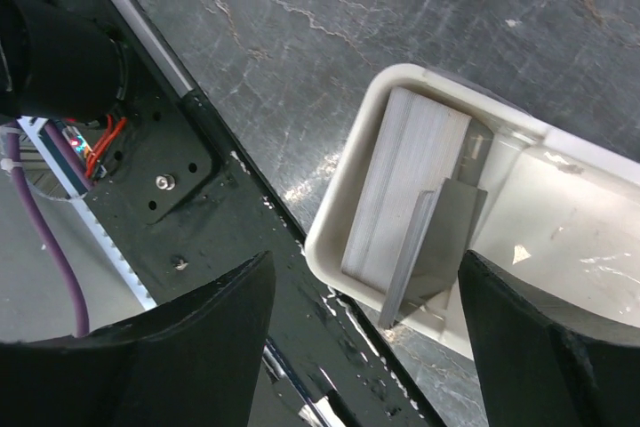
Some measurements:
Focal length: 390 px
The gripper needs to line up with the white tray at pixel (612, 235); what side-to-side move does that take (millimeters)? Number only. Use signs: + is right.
123
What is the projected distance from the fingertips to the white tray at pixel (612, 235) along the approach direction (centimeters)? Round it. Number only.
3
